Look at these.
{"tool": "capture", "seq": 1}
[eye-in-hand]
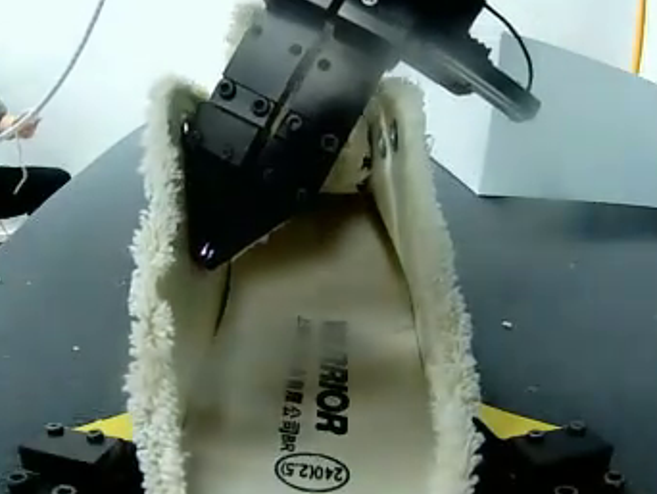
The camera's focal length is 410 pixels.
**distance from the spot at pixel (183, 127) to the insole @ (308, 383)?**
8.4 cm

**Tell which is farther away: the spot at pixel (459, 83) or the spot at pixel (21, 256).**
the spot at pixel (21, 256)

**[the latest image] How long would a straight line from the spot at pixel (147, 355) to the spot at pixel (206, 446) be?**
2.7 cm

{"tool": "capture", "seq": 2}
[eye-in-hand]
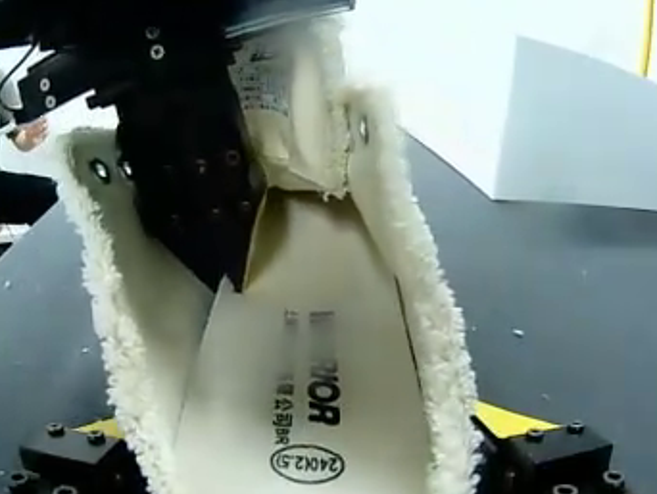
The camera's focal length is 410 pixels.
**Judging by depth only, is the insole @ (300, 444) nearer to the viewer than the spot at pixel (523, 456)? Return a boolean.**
false

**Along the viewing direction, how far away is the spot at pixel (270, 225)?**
17.1 cm

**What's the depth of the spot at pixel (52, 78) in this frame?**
10.7 cm

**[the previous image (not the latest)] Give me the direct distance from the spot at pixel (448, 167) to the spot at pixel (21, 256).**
37.1 cm

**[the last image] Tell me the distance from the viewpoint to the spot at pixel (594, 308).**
19.1 cm

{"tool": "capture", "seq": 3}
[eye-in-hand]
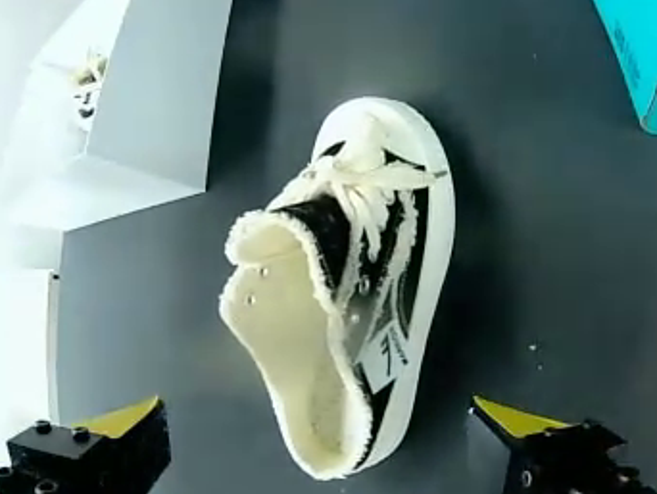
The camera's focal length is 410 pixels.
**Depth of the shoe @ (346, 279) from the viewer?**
19.2 cm

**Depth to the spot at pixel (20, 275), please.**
108.6 cm

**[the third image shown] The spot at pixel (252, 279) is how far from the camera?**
22.9 cm

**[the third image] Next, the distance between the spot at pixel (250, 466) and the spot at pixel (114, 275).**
30.6 cm

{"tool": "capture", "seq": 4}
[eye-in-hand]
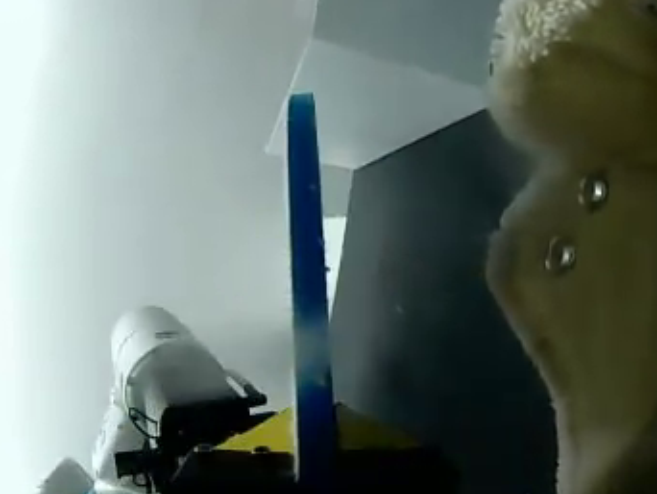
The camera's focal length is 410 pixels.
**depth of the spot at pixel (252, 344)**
146.5 cm

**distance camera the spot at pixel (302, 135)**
10.8 cm

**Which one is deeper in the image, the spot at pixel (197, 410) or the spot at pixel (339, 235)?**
the spot at pixel (339, 235)

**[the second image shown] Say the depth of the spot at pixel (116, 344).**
8.7 cm

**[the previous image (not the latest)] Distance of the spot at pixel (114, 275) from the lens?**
47.6 cm

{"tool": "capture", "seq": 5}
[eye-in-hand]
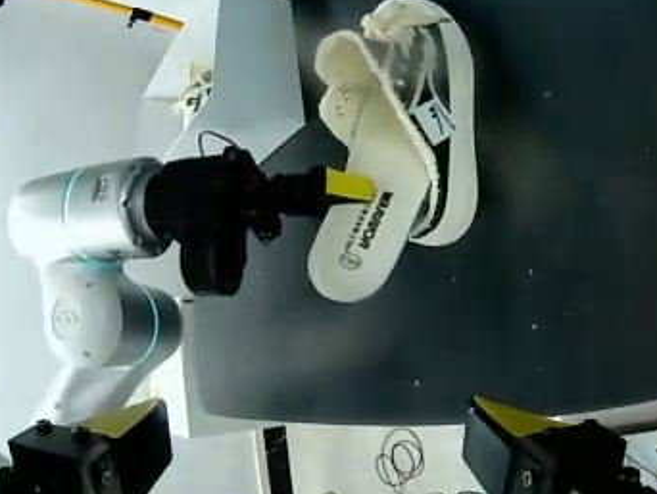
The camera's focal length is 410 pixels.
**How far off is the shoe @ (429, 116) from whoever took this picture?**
29.9 cm

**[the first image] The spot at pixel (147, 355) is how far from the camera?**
7.9 cm

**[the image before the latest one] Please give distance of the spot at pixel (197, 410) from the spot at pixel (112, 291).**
130.3 cm

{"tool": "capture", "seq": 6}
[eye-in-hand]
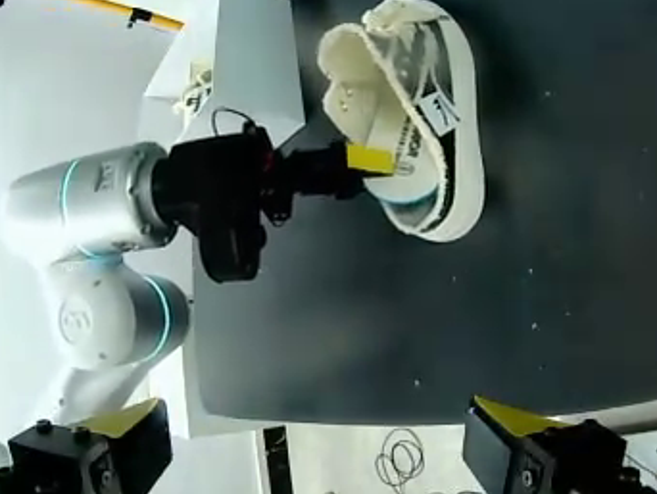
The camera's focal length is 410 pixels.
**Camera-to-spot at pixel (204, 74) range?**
65.4 cm

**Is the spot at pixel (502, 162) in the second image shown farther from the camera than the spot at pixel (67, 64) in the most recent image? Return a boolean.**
false

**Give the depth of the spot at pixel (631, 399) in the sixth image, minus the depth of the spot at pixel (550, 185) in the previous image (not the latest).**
-7.0 cm

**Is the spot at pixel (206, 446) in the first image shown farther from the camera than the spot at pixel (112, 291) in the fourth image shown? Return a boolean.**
false

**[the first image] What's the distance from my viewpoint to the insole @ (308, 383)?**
10.9 cm

